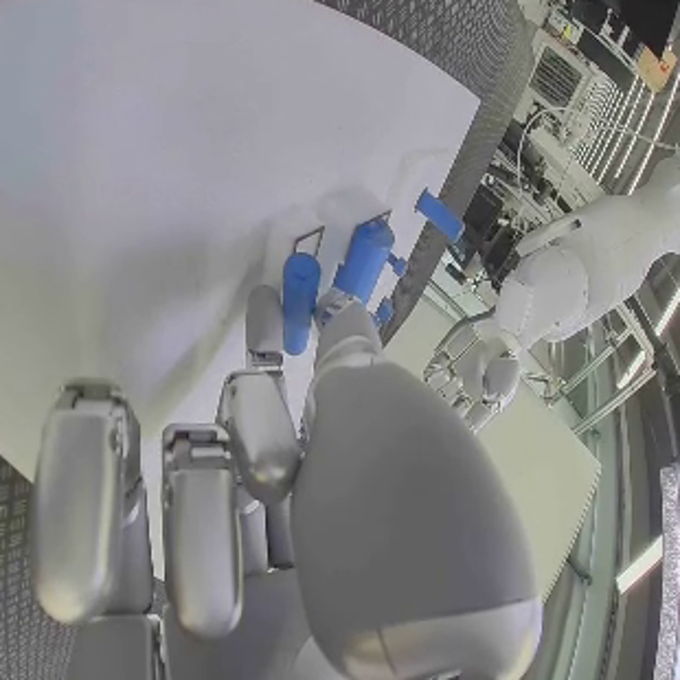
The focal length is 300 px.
Query: At which pixel can you see any block, and how far away, in mm? (Use 'n/a' if it's out of view.)
Result: column 369, row 255, 143 millimeters
